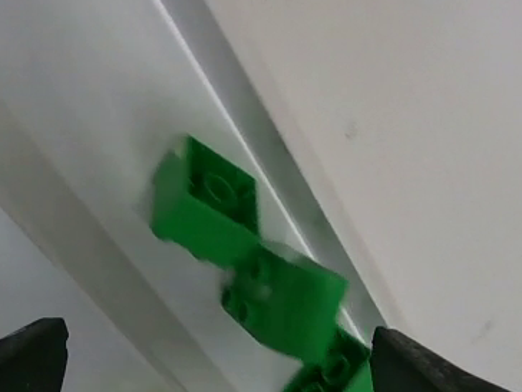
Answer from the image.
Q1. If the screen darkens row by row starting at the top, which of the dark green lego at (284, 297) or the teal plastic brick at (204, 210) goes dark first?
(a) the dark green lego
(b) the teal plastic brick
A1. b

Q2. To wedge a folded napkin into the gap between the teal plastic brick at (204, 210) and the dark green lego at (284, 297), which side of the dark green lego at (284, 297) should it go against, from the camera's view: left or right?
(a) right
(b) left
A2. b

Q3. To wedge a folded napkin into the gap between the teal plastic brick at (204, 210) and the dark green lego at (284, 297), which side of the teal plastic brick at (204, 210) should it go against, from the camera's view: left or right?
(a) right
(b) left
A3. a

